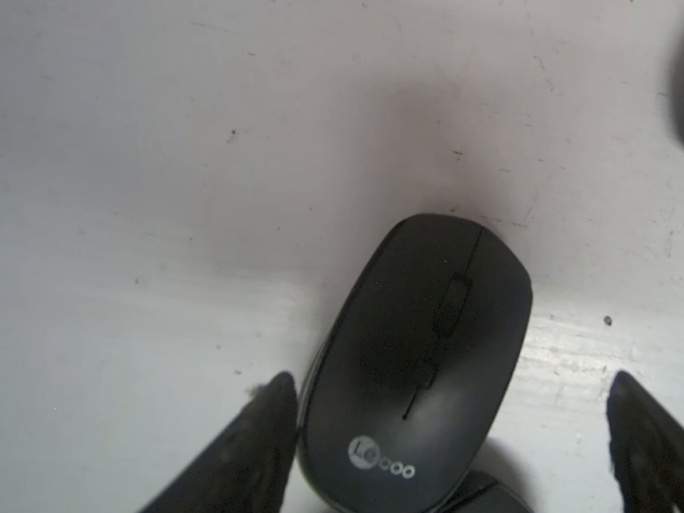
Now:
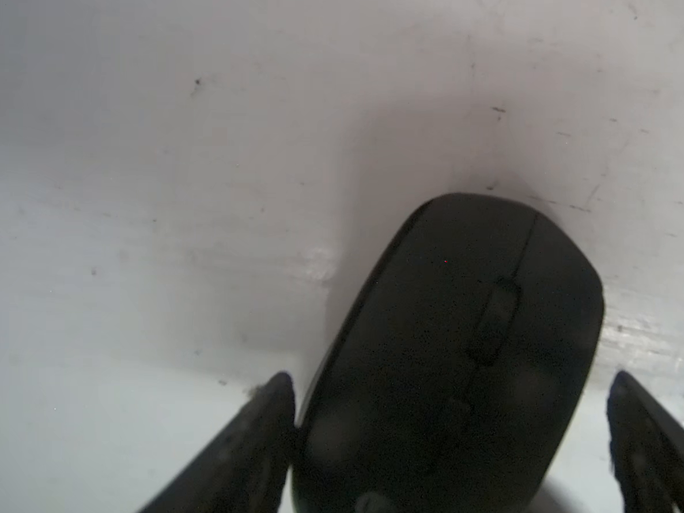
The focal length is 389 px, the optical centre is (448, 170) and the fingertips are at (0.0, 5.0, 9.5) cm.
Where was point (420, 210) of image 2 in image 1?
[398, 226]
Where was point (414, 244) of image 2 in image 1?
[393, 250]
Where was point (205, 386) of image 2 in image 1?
[222, 375]
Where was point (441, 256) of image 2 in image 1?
[414, 257]
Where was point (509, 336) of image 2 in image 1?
[462, 315]
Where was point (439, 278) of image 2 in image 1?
[413, 272]
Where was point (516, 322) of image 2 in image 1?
[467, 305]
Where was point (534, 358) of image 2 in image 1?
[481, 332]
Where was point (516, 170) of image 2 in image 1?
[471, 197]
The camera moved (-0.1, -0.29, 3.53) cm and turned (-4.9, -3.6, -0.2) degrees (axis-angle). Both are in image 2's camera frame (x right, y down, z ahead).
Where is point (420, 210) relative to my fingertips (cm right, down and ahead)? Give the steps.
Match in image 1: (398, 226)
Lens distortion: small, but non-square pixels can throw off triangulation
Depth ≈ 9.1 cm
Right of the camera = (x - centre x) · depth / focal length = (420 - 448) · 9.1 / 389 = -0.7 cm
Down from the camera = (y - centre y) · depth / focal length = (210 - 170) · 9.1 / 389 = 0.9 cm
Offset = (right, down, depth) - fingertips = (-0.7, 0.9, 9.1) - (0.0, 5.0, 9.5) = (-0.7, -4.1, -0.4) cm
Between the fingers? no
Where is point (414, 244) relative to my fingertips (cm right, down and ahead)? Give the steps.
Match in image 1: (393, 250)
Lens distortion: small
Corrected for the turn = (393, 250) rotated by (4.9, 3.6, 0.2) degrees = (418, 215)
Parallax in y = 215 - 244 = -29 px
Pixels from centre = 215 - 170 = 45 px
Depth = (focal length · move down - pixels from centre · move ahead) / parallax = (389 · (-0.29) - 45 · 3.53) / (-29) = (-112.81 - 158.85) / (-29) = -271.66 / (-29) = 9.4 cm
Right of the camera = (x - centre x) · depth / focal length = (414 - 448) · 9.4 / 389 = -0.8 cm
Down from the camera = (y - centre y) · depth / focal length = (244 - 170) · 9.4 / 389 = 1.8 cm
Offset = (right, down, depth) - fingertips = (-0.8, 1.8, 9.4) - (0.0, 5.0, 9.5) = (-0.8, -3.2, -0.1) cm
Between the fingers? no
